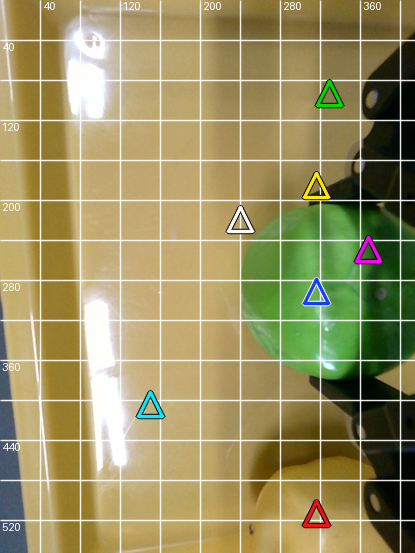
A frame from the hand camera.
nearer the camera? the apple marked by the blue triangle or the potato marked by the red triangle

From the camera's viewpoint, the closer of the apple marked by the blue triangle and the potato marked by the red triangle is the apple.

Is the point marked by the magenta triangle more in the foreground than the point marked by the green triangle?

Yes.

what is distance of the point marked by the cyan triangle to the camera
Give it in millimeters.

The range from the camera to the point marked by the cyan triangle is 180 mm.

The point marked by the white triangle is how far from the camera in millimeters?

The picture puts the point marked by the white triangle at a depth of 176 mm.

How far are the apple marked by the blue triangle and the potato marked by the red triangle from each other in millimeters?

Measured point to point, the apple marked by the blue triangle and the potato marked by the red triangle are 109 mm apart.

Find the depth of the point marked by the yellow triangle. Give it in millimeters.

From the lens, the point marked by the yellow triangle is about 180 mm away.

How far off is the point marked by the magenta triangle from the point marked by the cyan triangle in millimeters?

The segment joining the point marked by the cyan triangle and the point marked by the magenta triangle has a length of 134 mm.

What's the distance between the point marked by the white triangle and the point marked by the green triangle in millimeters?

The actual distance between the point marked by the white triangle and the point marked by the green triangle is close to 82 mm.

